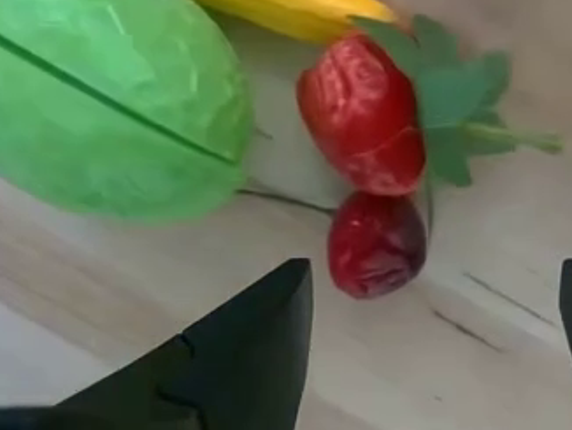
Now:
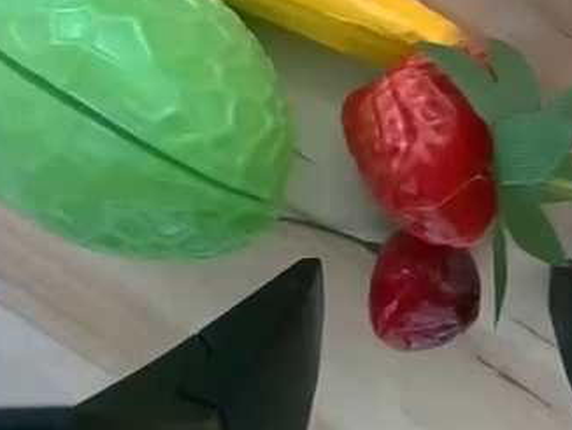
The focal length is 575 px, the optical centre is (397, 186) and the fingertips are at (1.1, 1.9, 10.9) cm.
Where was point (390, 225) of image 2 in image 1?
[343, 188]
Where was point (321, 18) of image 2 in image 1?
[275, 8]
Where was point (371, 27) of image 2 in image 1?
[317, 12]
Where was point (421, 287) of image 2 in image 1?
[371, 237]
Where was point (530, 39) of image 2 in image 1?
[454, 20]
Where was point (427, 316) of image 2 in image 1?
[378, 262]
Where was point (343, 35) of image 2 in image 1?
[294, 23]
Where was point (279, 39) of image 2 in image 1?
[241, 31]
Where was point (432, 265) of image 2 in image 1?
[380, 217]
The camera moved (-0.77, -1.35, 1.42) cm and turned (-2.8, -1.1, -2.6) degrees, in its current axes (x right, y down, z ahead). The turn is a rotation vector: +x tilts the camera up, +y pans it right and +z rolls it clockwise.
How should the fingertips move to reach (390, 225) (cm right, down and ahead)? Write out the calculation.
Match in image 1: (343, 188)
Lens distortion: small
Corrected for the turn = (343, 188) rotated by (2.8, 1.1, 2.6) degrees = (355, 158)
Parallax in y = 158 − 225 = -67 px
Pixels from centre = 158 − 186 = -28 px
Depth = (focal length × move down − pixels from centre × move ahead) / parallax = (575 × (-1.35) − (-28) × 1.42) / (-67) = (-776.25 − (-39.76)) / (-67) = -736.49 / (-67) = 11.0 cm
Right of the camera = (x − centre x) × depth / focal length = (390 − 397) × 11.0 / 575 = -0.1 cm
Down from the camera = (y − centre y) × depth / focal length = (225 − 186) × 11.0 / 575 = 0.7 cm
From the fingertips = (right, down, depth) − fingertips = (-0.1, 0.7, 11.0) − (1.1, 1.9, 10.9) = (-1.2, -1.2, 0.1) cm
Between the fingers? yes
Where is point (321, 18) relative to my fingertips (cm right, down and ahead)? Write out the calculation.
Match in image 1: (275, 8)
Lens distortion: small
Corrected for the turn = (275, 8) rotated by (2.8, 1.1, 2.6) degrees = (293, -28)
Parallax in y = -28 − 18 = -46 px
Pixels from centre = -28 − 186 = -214 px
Depth = (focal length × move down − pixels from centre × move ahead) / parallax = (575 × (-1.35) − (-214) × 1.42) / (-46) = (-776.25 − (-303.88)) / (-46) = -472.37 / (-46) = 10.3 cm
Right of the camera = (x − centre x) × depth / focal length = (321 − 397) × 10.3 / 575 = -1.4 cm
Down from the camera = (y − centre y) × depth / focal length = (18 − 186) × 10.3 / 575 = -3.0 cm
From the fingertips = (right, down, depth) − fingertips = (-1.4, -3.0, 10.3) − (1.1, 1.9, 10.9) = (-2.5, -4.9, -0.6) cm
Between the fingers? no
